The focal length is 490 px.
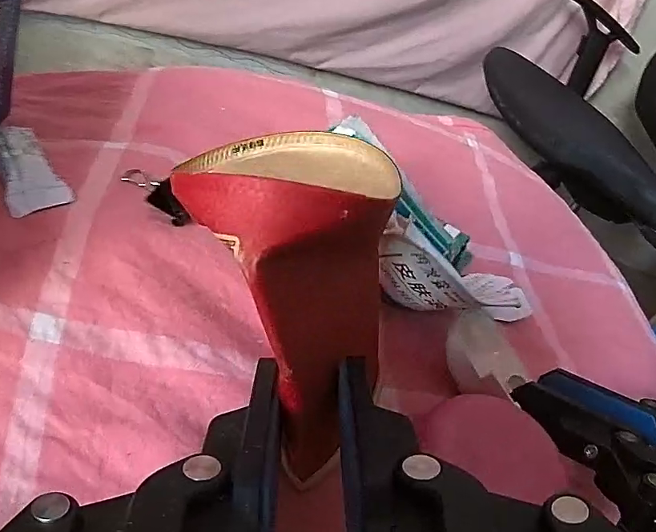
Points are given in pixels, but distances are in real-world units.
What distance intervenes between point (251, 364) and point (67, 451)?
5.9 cm

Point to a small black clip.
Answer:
[167,205]

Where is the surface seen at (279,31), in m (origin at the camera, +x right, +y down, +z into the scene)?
(-0.104, -0.527, 1.012)

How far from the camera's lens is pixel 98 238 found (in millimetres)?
150

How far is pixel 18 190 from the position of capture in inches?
5.86

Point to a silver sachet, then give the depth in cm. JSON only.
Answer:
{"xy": [26, 173], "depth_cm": 15.7}

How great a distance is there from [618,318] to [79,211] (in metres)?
0.29

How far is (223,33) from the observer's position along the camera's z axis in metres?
1.00

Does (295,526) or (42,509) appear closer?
(42,509)

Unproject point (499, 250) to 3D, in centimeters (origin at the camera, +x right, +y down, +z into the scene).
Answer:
(9.5, -0.8, 26.2)

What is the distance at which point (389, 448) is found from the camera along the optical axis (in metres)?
0.09

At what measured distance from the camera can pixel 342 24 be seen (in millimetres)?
1011

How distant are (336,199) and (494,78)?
0.87m

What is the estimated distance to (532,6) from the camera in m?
0.99

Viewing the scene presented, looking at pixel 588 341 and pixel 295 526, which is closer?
pixel 295 526

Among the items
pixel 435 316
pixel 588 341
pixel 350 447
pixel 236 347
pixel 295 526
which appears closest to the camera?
pixel 350 447

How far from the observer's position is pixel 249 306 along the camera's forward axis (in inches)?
6.14

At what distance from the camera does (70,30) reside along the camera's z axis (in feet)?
3.15

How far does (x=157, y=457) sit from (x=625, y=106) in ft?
4.91
